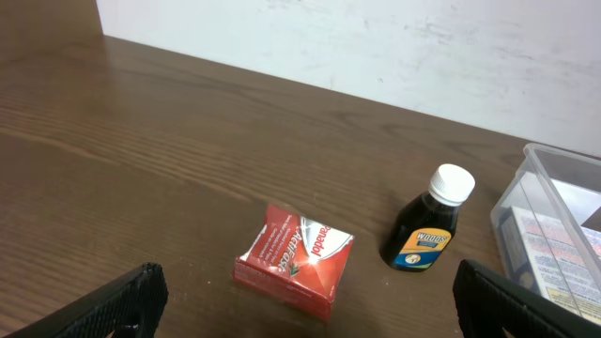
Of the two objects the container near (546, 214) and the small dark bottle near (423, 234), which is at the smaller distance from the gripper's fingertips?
small dark bottle

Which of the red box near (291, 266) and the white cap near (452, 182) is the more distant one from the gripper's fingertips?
white cap

